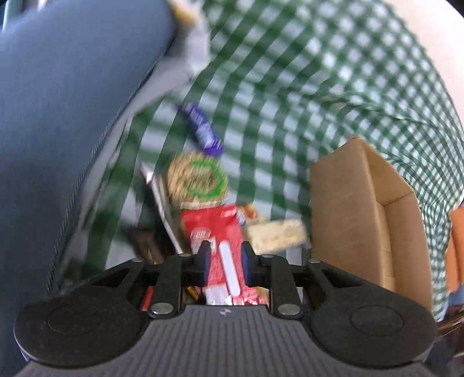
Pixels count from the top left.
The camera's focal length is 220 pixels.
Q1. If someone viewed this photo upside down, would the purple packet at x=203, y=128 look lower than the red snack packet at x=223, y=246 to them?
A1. Yes.

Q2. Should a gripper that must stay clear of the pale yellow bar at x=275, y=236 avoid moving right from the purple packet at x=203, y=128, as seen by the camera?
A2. Yes.

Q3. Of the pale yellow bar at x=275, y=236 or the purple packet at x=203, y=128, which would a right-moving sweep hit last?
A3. The pale yellow bar.

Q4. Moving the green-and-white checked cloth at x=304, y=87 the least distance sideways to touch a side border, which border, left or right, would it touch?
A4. Right.

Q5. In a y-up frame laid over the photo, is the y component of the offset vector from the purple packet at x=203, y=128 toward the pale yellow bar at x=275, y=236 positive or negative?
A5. Negative.

